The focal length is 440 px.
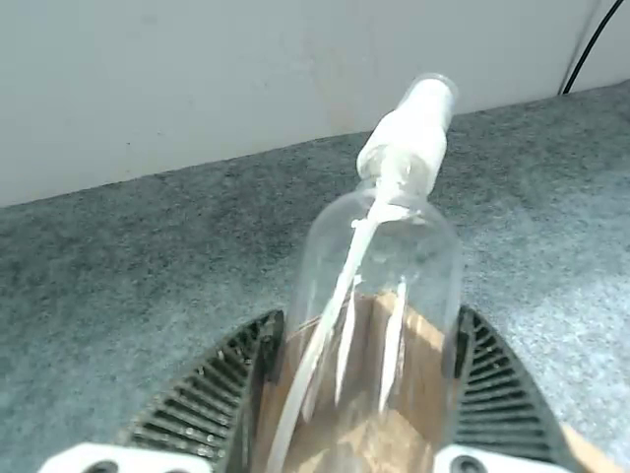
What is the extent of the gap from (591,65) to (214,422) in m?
0.377

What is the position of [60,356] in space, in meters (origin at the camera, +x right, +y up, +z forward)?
(-0.108, -0.048, 0.180)

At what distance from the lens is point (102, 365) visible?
0.177 metres

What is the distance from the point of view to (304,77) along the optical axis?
0.270 m

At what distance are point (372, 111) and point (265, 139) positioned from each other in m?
0.076

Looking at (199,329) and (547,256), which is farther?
(547,256)

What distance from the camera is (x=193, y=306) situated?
0.646ft

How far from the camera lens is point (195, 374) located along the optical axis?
9.5 cm

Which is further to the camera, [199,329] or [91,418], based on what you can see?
[199,329]

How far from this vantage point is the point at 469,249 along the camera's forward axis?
0.715 ft

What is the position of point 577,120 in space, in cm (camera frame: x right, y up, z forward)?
(17.3, 8.0, 30.8)

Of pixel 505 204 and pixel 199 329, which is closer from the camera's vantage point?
pixel 199 329

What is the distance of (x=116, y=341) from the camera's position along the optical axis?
7.28 inches

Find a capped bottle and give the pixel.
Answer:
(394, 256)

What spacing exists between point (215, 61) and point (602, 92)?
0.287 m

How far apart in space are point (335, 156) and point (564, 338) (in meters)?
0.166

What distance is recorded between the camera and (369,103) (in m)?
0.296

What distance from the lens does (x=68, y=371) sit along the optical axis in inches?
6.89
